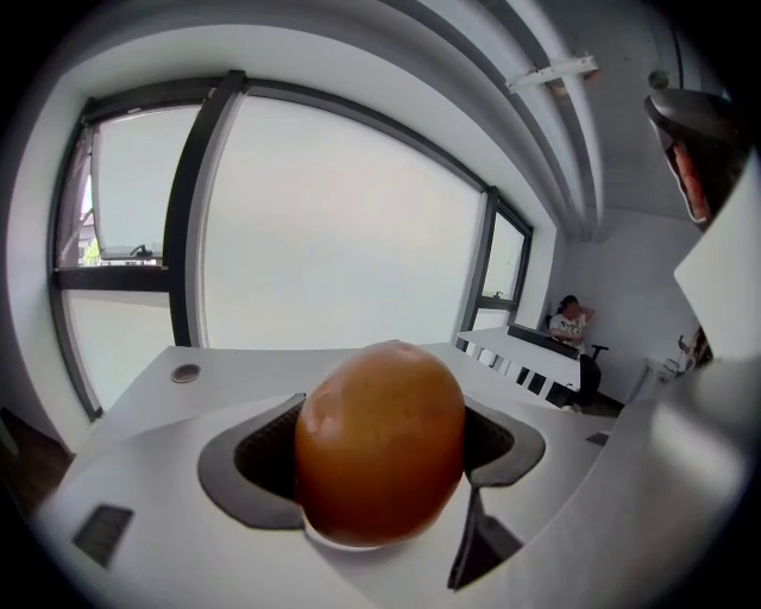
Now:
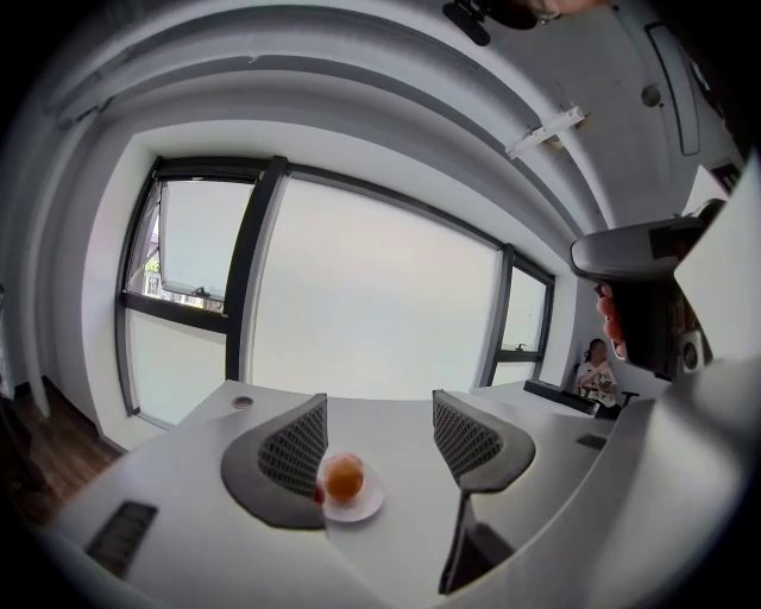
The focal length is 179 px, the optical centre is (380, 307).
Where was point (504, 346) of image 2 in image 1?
[484, 292]
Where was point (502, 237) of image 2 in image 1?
[488, 178]
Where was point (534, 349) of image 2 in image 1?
[509, 297]
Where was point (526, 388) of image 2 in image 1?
[510, 333]
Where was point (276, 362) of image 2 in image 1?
[235, 321]
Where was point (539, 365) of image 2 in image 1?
[513, 314]
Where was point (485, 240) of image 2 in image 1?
[470, 179]
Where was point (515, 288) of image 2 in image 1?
[497, 234]
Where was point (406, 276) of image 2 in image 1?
[385, 210]
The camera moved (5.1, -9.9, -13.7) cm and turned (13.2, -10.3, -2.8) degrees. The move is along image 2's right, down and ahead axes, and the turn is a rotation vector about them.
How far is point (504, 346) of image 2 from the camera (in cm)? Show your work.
In image 1: (484, 292)
Lens distortion: too large to triangulate
Depth ≈ 132.8 cm
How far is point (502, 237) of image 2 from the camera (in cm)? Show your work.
In image 1: (488, 178)
Lens distortion: too large to triangulate
Depth ≈ 110.6 cm
